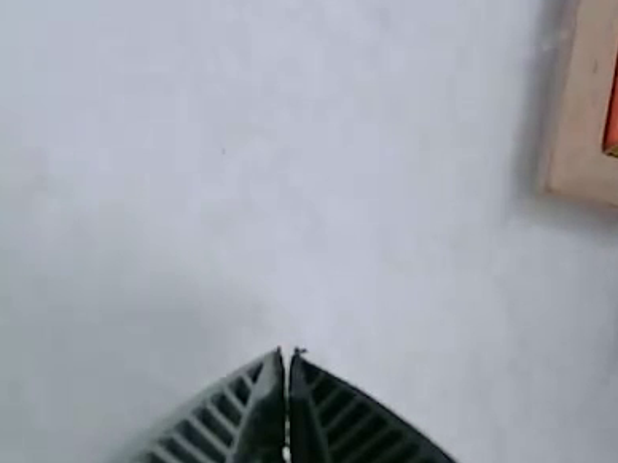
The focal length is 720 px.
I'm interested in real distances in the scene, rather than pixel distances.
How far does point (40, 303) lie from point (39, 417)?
2.3cm

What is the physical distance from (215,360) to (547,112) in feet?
0.289

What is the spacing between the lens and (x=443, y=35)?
0.513 feet

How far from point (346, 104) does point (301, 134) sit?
0.012 metres

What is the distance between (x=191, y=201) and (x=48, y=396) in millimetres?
49

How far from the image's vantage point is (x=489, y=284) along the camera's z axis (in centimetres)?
14.9

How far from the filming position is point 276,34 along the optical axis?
6.15 inches

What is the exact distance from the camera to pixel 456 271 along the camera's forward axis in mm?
150

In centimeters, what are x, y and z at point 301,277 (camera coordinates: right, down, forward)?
(-0.1, 1.0, 14.9)

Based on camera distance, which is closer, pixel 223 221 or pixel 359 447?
pixel 359 447

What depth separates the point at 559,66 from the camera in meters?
0.155

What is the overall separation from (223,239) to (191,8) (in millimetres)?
50

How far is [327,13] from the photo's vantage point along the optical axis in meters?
0.157

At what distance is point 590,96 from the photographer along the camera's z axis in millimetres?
151

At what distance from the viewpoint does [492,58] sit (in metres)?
0.156

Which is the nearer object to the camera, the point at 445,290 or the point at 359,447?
the point at 359,447

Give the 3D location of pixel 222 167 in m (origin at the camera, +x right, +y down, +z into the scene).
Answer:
(-0.018, -0.013, 0.152)

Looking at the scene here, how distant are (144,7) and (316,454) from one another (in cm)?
10.2

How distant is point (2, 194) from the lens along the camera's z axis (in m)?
0.151

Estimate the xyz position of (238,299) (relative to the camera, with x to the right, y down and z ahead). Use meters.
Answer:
(-0.015, 0.014, 0.148)

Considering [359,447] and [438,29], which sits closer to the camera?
[359,447]
